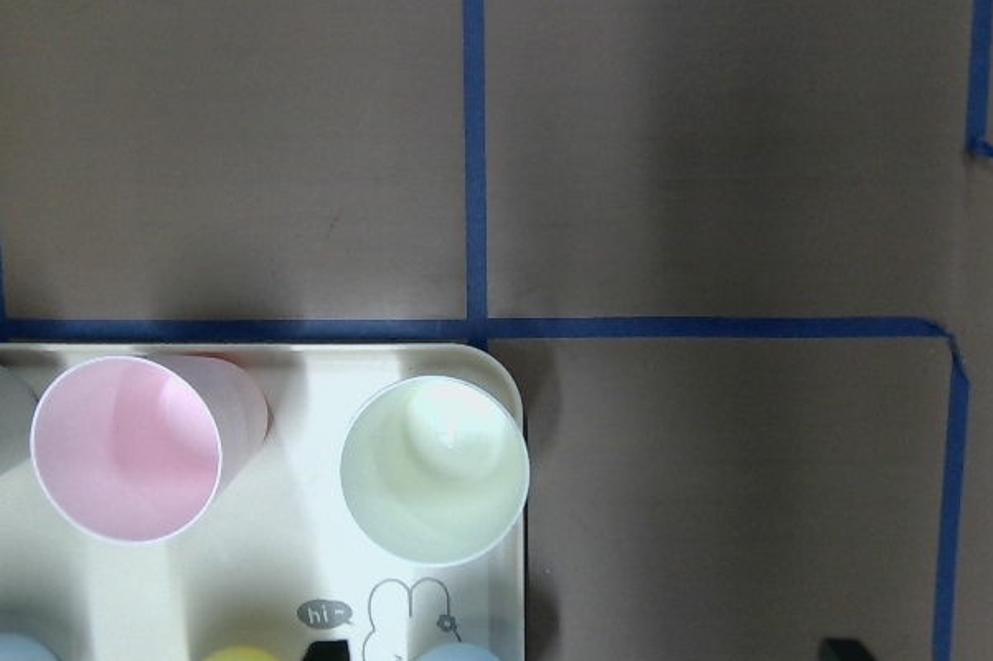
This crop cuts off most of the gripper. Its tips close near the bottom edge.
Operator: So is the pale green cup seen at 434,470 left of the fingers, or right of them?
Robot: left
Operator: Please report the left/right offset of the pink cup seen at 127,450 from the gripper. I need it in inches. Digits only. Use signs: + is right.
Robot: -7.8
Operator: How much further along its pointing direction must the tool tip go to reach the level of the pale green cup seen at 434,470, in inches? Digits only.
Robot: 8.9
